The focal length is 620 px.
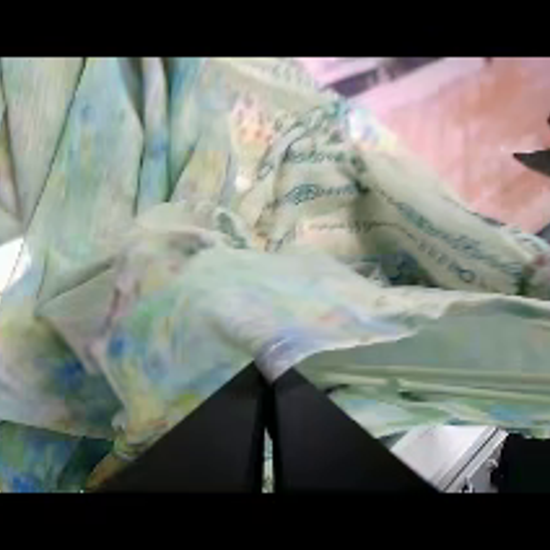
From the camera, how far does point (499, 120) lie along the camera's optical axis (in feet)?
1.997

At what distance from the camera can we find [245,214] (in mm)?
398

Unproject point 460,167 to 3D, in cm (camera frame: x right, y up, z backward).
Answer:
(16.8, 9.8, -57.3)

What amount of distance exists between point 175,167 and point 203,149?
2.2 centimetres

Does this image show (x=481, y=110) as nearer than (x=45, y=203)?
No

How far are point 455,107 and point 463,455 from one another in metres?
0.332

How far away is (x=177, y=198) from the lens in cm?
36.4

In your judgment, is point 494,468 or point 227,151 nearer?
point 227,151

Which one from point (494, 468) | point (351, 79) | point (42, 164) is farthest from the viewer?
point (494, 468)

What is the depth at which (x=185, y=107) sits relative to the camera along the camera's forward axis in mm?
369

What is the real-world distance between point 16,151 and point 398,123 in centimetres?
31.1

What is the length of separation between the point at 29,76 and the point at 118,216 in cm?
8.3

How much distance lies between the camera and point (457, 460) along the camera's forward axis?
61.1cm

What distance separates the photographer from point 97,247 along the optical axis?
12.95 inches

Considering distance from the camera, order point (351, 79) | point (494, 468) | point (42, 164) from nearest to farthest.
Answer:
point (42, 164), point (351, 79), point (494, 468)

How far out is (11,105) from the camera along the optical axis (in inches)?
12.00

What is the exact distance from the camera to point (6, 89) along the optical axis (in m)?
0.302

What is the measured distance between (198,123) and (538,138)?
1.410 feet

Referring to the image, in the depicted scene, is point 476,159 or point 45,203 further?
point 476,159

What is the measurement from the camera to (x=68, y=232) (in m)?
0.326

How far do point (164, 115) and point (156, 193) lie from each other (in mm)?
45

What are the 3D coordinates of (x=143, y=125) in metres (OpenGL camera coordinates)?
(-0.074, 0.084, -0.351)

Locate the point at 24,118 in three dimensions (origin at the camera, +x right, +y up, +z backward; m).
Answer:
(-0.126, 0.079, -0.310)
